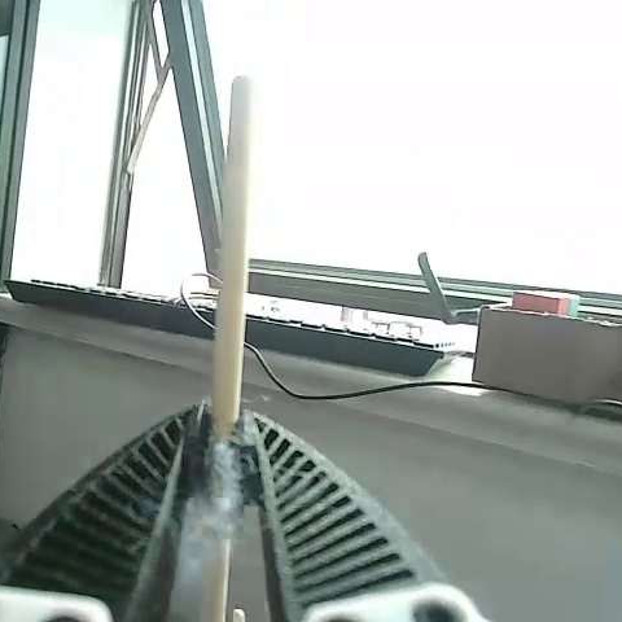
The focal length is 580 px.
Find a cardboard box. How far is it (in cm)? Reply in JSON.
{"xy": [552, 357], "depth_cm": 34.9}
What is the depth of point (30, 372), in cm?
66.1
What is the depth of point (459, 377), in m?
0.389
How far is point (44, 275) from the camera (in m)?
0.715
